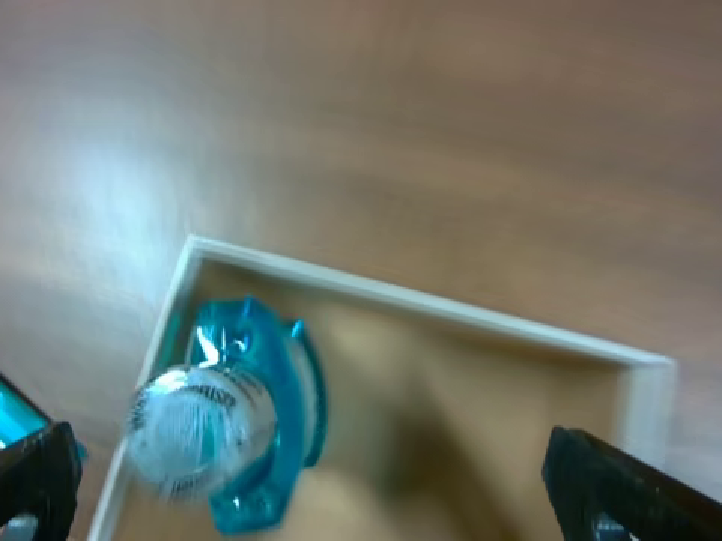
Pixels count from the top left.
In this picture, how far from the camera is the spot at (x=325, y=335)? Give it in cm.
Approx. 29 cm
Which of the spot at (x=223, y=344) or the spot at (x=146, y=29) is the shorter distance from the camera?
The spot at (x=223, y=344)
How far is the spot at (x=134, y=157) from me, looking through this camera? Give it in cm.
Approx. 31 cm
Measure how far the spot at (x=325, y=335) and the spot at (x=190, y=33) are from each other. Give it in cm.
Approx. 23 cm
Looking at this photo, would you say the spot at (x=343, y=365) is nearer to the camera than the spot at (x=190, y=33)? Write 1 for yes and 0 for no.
1
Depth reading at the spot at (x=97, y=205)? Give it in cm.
Approx. 31 cm
